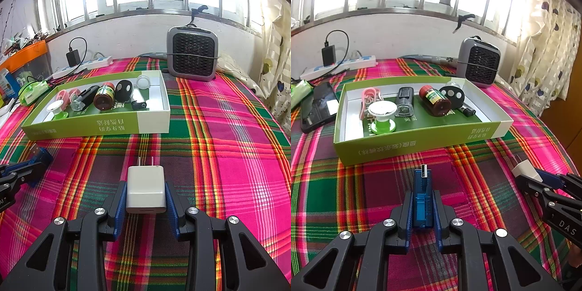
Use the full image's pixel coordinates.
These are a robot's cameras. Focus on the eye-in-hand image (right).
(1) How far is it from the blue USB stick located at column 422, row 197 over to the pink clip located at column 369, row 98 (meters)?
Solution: About 0.153 m.
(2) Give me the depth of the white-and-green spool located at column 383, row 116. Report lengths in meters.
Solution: About 0.148 m.
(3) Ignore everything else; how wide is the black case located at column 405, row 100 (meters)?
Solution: About 0.026 m.
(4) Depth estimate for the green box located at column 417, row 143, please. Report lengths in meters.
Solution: About 0.150 m.
